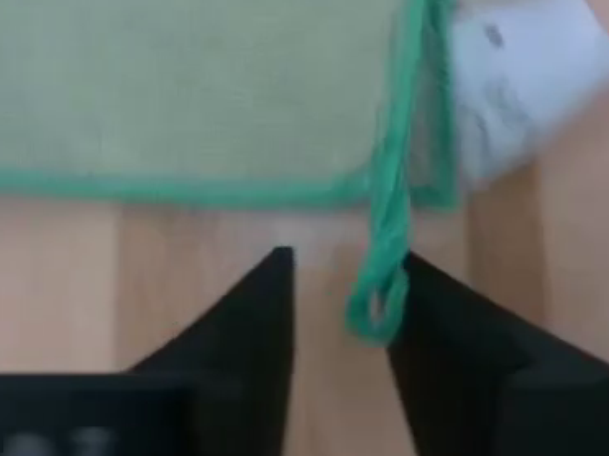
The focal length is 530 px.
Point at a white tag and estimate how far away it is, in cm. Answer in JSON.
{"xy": [535, 54], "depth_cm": 11.2}
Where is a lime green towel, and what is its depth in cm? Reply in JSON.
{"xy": [145, 33], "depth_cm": 14.2}
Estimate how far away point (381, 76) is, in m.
0.123
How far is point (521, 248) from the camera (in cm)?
11.7
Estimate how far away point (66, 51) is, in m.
0.148
